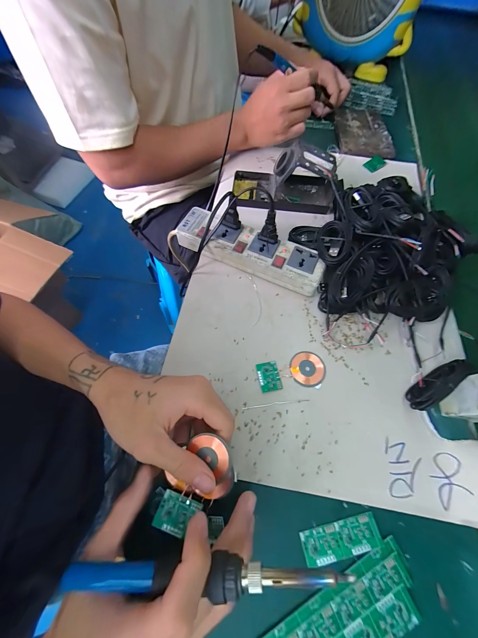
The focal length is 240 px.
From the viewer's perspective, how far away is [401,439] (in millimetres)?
254

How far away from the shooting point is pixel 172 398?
0.660ft

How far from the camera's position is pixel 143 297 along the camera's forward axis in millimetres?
1148

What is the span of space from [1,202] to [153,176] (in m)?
0.809

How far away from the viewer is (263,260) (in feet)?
1.025

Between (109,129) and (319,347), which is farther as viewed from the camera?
(109,129)

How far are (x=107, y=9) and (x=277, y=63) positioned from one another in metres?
0.228

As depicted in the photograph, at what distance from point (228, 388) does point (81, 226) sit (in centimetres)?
144.2

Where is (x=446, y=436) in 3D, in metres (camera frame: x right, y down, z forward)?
(0.224, 0.126, 0.254)

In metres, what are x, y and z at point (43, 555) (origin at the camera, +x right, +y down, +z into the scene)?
(-0.243, 0.293, 0.292)

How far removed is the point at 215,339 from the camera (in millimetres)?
297

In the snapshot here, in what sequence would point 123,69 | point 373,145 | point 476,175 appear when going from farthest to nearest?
point 476,175, point 373,145, point 123,69

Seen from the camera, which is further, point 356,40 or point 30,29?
point 356,40

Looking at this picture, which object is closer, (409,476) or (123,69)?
(409,476)

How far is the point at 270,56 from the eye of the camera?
333 mm

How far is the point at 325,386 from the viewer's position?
0.273 m

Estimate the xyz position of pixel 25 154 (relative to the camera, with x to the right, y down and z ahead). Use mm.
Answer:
(-1262, -974, 1397)

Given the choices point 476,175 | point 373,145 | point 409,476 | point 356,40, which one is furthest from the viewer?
point 476,175

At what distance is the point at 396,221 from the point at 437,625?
15.95 inches

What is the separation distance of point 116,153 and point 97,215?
3.892 ft

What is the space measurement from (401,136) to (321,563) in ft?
2.333

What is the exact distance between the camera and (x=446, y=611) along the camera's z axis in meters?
0.202

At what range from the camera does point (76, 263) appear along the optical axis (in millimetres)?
1204
